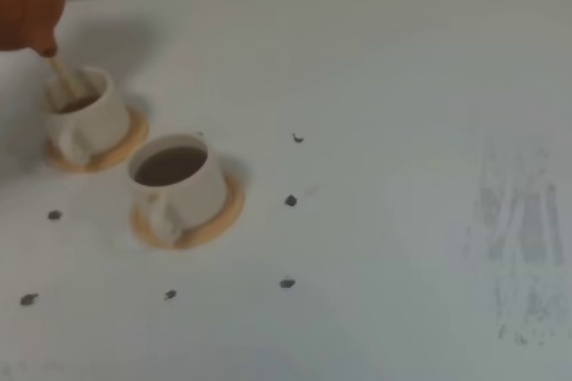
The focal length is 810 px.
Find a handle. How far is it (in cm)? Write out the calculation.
Location: (166, 229)
Endpoints: (151, 196), (171, 242)
Apparent size = √((171 − 151)² + (242 − 196)²) = 50 px
Actual size ≈ 3.2 cm
Depth = focal length × actual size / apparent size = 810 × 3.2 / 50 = 51.8 cm
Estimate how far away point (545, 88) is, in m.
0.579
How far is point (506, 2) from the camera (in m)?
0.655
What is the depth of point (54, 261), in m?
0.524
